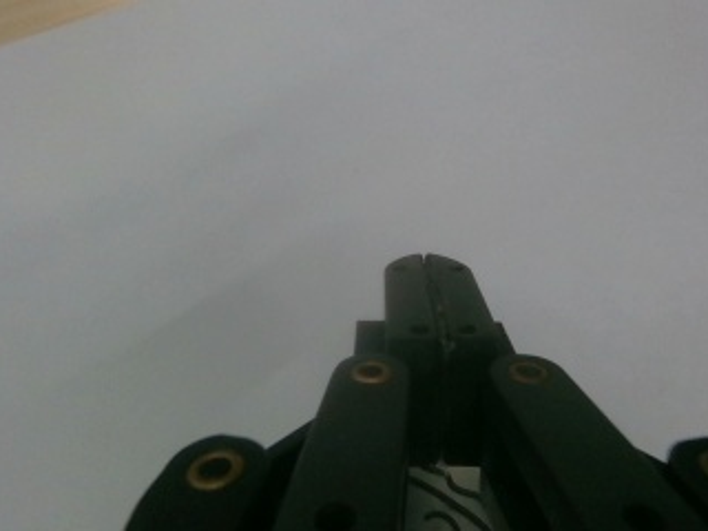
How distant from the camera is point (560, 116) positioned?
0.209 meters

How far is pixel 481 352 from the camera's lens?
7.5 cm

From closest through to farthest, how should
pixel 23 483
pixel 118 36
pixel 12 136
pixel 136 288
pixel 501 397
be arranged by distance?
pixel 501 397 → pixel 23 483 → pixel 136 288 → pixel 12 136 → pixel 118 36

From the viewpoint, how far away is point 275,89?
210 millimetres

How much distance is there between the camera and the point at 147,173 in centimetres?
19.0

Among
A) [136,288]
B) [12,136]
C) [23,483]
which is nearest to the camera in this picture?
[23,483]

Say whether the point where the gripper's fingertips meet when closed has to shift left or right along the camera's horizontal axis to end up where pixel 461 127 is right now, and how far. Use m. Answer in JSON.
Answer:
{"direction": "right", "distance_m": 0.031}

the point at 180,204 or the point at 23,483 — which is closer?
the point at 23,483

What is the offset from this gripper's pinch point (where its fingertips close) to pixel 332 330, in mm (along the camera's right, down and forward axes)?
(-22, 15, 51)

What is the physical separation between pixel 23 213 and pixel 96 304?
0.160 feet

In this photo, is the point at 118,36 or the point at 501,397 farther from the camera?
the point at 118,36

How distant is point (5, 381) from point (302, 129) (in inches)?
5.36

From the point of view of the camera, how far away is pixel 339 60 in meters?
0.219

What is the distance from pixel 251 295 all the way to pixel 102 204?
0.068 metres

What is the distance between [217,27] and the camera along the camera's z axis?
0.740ft

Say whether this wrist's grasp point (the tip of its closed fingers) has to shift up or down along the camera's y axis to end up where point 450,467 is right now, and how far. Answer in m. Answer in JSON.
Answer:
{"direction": "down", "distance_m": 0.026}

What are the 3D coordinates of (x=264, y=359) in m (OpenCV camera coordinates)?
(-0.029, 0.031, 0.160)

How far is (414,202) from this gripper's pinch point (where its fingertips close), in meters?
0.081

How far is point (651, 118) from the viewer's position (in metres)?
0.209

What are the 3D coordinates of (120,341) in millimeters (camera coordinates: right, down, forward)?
(-77, 25, 161)

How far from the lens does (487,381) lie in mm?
70

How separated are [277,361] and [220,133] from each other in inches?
3.89

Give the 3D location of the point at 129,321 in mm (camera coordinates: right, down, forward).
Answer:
(-75, 19, 164)

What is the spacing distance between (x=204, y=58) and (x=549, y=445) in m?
0.217

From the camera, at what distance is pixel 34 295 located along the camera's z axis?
0.168m

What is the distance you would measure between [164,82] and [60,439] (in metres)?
0.145
